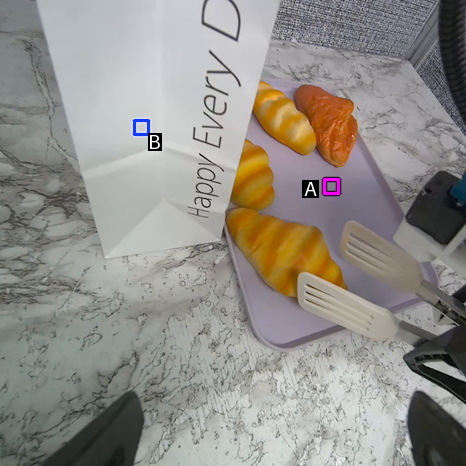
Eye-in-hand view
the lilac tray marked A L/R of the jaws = right
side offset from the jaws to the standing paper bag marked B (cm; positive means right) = -7.5
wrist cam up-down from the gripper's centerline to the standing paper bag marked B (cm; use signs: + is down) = -7.7
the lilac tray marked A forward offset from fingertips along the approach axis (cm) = 32.5
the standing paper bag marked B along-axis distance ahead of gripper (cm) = 11.4
